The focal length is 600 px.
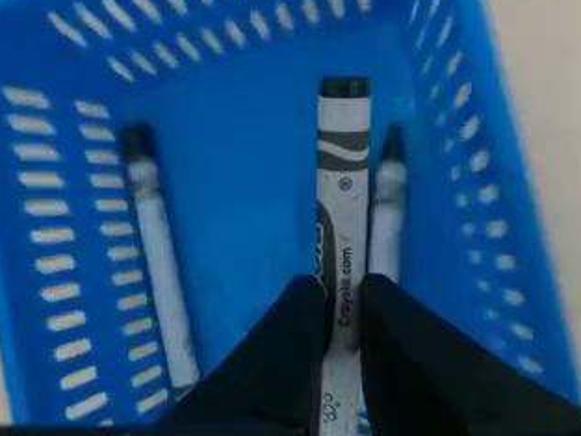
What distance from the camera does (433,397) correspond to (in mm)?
70

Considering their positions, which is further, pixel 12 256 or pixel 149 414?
pixel 149 414

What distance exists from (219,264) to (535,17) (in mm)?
110

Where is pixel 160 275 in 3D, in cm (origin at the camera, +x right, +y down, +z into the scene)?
(-3.7, 1.6, 17.1)

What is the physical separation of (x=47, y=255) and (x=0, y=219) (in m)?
0.015

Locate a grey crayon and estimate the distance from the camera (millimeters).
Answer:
[340,210], 100 millimeters

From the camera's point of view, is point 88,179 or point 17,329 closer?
point 17,329

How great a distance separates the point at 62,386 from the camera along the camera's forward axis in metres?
0.140

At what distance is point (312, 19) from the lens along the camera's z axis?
160 mm

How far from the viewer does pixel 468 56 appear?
0.110 metres

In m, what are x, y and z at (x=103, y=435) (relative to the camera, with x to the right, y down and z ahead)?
(-0.011, 0.013, 0.036)

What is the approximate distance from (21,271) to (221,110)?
7.1 centimetres

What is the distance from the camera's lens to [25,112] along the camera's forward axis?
0.477 feet

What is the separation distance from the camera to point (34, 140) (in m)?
0.146

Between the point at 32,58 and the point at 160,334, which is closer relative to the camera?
the point at 32,58

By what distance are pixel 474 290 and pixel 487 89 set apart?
2.43 inches

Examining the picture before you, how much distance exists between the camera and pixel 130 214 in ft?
0.574

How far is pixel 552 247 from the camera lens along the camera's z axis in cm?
15.8
